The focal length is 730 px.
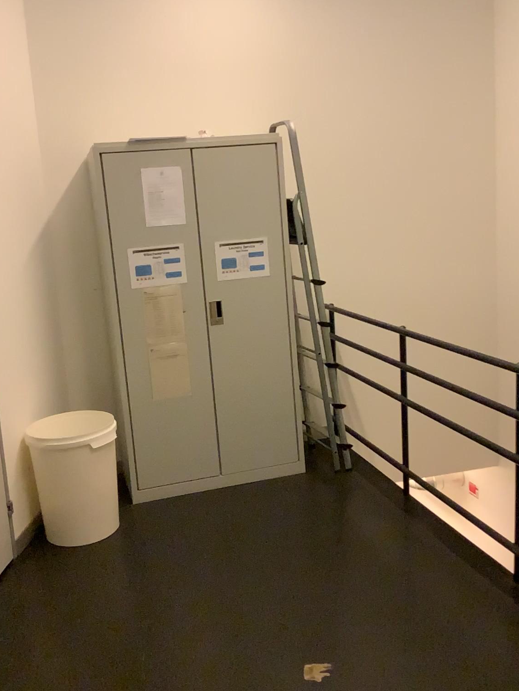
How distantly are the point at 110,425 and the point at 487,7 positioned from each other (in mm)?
3487

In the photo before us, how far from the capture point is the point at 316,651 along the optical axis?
2.58 meters

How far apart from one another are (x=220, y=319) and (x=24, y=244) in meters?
1.09

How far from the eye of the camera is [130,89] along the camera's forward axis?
4.09 meters

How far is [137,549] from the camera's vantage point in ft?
11.2

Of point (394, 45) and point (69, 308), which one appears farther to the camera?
point (394, 45)

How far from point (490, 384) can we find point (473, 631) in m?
0.97

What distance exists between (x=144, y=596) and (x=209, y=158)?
2.15m

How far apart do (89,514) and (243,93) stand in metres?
2.54

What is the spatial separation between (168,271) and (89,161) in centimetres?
74

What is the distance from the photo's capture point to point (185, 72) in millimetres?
4154

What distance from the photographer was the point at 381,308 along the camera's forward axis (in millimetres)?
4803

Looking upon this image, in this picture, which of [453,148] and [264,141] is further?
[453,148]

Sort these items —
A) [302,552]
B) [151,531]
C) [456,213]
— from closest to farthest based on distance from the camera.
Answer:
[302,552]
[151,531]
[456,213]

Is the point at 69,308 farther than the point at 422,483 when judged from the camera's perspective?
Yes

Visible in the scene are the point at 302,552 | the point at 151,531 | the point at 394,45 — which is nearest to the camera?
the point at 302,552

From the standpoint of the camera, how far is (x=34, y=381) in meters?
3.81

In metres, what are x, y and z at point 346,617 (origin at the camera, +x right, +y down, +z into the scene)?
(0.33, 1.02, 2.77)

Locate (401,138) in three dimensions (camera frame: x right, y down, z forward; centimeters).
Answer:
(90, -132, 460)

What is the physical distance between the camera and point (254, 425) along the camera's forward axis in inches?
161

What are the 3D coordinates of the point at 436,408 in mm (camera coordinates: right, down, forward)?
(847, 302, 3536)

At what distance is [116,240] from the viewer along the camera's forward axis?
3.71 metres

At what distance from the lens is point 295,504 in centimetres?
382
